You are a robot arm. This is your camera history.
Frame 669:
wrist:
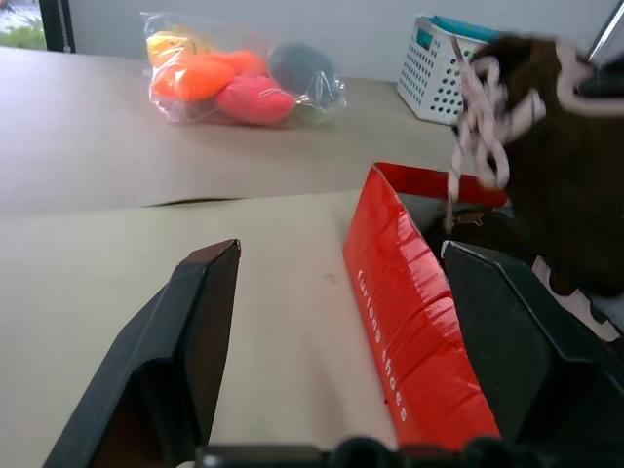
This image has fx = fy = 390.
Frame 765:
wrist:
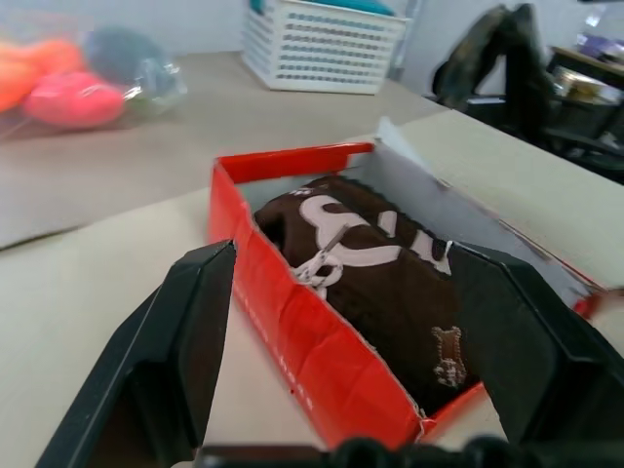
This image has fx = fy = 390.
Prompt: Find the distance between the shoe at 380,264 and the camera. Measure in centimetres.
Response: 21.1

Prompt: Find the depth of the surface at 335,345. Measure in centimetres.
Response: 16.4

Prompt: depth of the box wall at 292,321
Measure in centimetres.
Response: 18.6

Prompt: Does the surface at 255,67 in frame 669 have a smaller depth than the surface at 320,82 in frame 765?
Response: Yes

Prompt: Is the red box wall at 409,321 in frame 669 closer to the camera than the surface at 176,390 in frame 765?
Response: No

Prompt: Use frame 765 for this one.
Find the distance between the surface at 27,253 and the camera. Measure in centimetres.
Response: 26.3

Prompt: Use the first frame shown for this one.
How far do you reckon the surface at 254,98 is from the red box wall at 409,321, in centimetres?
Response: 32.5

